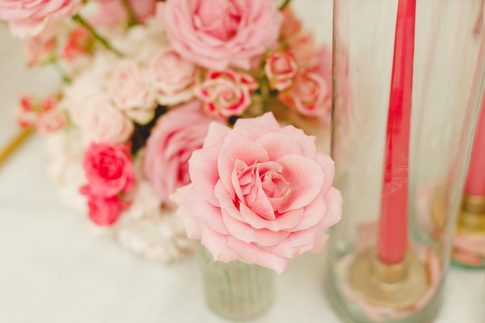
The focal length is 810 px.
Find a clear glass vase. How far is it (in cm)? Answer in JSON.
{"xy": [236, 288], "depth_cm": 59.4}
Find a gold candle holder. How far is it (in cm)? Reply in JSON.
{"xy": [388, 280], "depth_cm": 58.2}
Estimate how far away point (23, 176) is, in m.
0.77
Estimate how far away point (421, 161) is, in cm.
56.3
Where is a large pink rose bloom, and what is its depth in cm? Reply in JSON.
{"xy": [259, 193], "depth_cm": 46.5}
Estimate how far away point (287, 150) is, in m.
0.48
